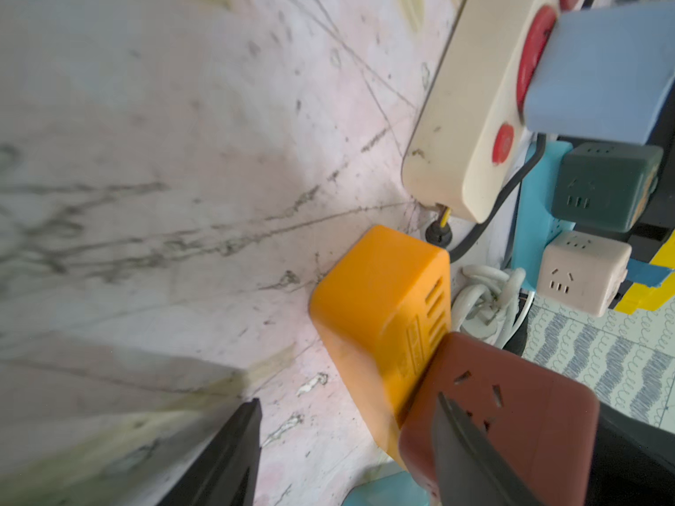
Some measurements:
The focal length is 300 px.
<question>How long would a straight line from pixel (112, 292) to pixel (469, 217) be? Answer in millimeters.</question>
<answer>roughly 131 mm</answer>
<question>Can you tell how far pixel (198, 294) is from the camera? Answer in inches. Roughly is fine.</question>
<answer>roughly 3 in</answer>
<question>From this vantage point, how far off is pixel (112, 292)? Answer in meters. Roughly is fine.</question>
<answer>roughly 0.06 m</answer>
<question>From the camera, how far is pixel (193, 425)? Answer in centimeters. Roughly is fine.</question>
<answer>roughly 9 cm</answer>
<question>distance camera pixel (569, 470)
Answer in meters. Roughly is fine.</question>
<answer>roughly 0.09 m</answer>
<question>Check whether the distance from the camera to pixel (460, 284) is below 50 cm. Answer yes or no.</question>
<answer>yes</answer>
